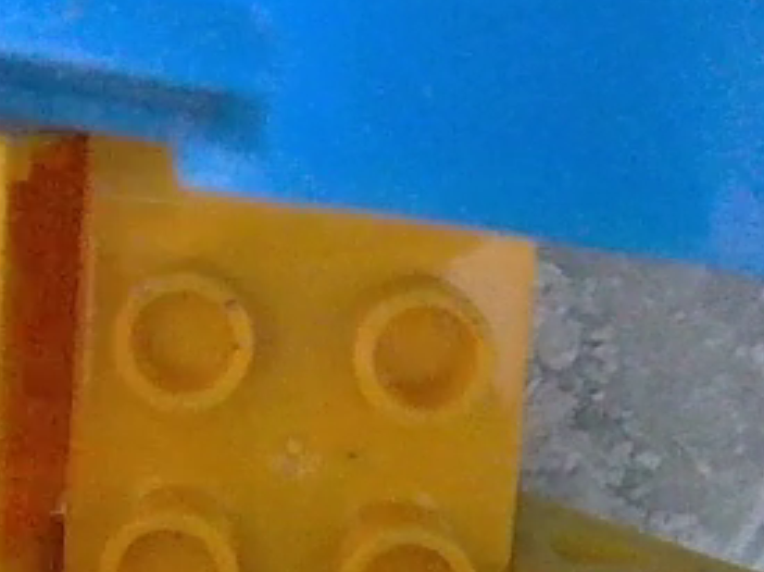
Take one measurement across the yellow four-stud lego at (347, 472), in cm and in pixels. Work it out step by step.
Actual size ≈ 3.1 cm
Opposite edges: (72, 452), (518, 485)
Size in the image = sqrt((518 - 72)^2 + (485 - 452)^2) = 447 px
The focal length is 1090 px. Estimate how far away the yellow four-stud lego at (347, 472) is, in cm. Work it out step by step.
Distance from the camera = focal length * actual size / size in the image = 1090 * 3.1 / 447 = 7.6 cm
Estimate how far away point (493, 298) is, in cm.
7.5
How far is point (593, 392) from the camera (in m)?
0.10
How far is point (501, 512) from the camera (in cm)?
7.5
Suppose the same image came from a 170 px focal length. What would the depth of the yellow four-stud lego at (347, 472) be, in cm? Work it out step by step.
Distance from the camera = focal length * actual size / size in the image = 170 * 3.1 / 447 = 1.2 cm
